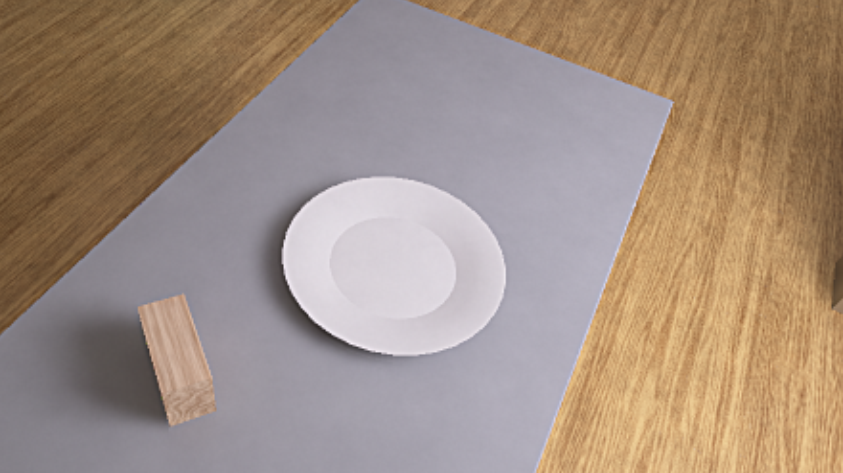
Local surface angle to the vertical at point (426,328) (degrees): 73
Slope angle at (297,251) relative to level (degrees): 16
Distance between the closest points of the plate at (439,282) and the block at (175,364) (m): 0.112
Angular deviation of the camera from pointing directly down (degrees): 41
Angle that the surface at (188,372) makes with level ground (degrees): 1
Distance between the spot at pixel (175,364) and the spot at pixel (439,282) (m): 0.317
